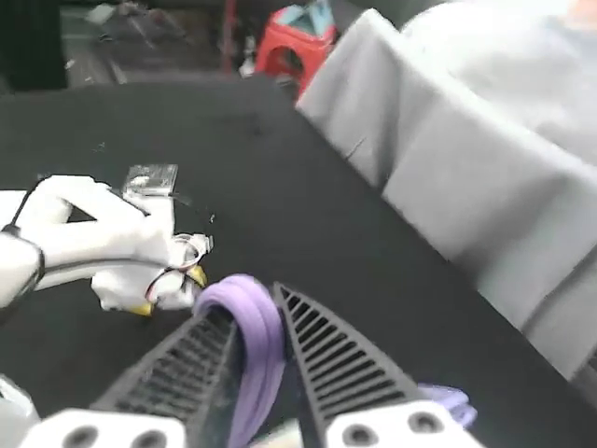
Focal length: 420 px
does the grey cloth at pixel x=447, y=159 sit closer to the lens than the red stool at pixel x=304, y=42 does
Yes
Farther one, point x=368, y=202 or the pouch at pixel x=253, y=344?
Point x=368, y=202
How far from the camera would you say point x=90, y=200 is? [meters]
0.297 meters
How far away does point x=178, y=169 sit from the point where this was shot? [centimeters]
53.7 centimeters
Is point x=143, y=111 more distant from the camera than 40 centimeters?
Yes
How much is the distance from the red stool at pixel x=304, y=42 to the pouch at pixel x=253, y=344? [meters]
1.644 meters
